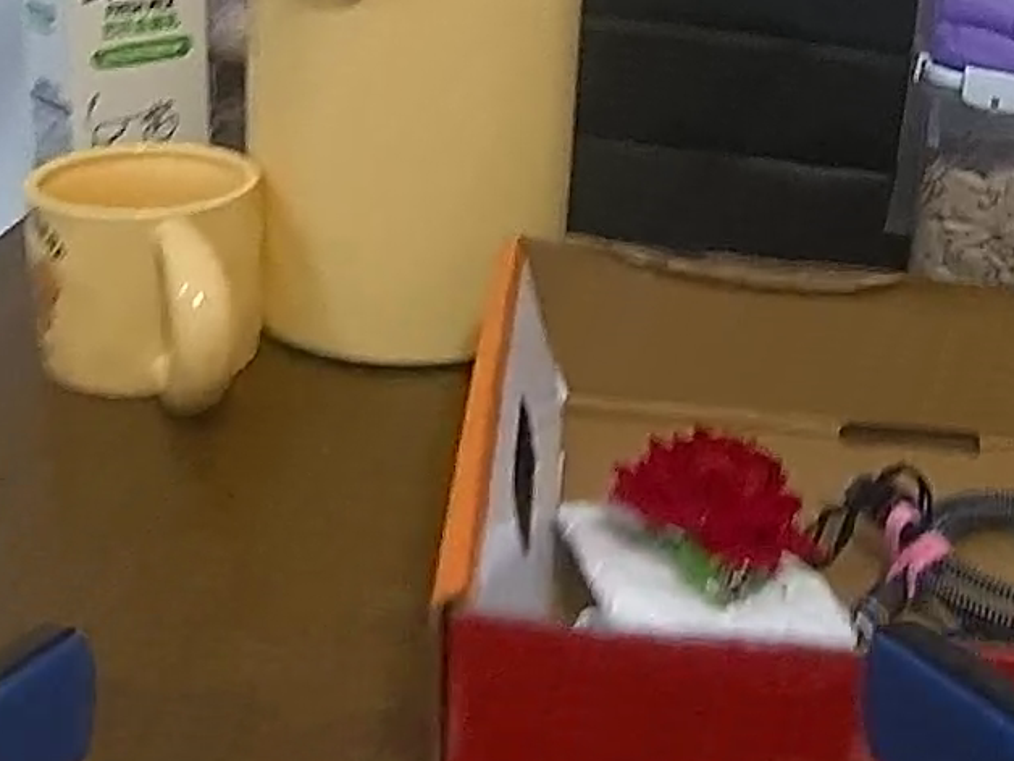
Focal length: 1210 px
Input: Toward which side of the image, left or right, must the yellow ceramic mug move to be horizontally centred?
Output: Right.
Input: Is the width of the yellow ceramic mug greater than 4.5 centimeters?
Output: Yes.
